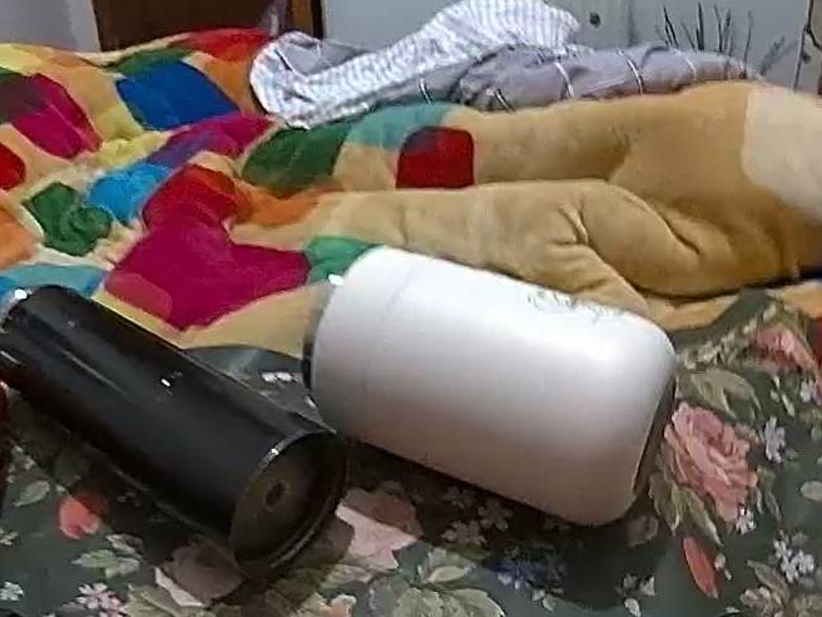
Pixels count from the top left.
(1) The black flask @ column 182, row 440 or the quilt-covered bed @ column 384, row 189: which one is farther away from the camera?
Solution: The quilt-covered bed
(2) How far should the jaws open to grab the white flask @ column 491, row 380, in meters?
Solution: 0.078 meters
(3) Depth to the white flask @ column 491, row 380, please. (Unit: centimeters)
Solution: 27.3 centimeters
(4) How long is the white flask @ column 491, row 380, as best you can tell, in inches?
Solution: 5.2 inches
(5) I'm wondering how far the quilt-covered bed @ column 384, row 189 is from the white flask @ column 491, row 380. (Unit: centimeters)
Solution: 52.3 centimeters
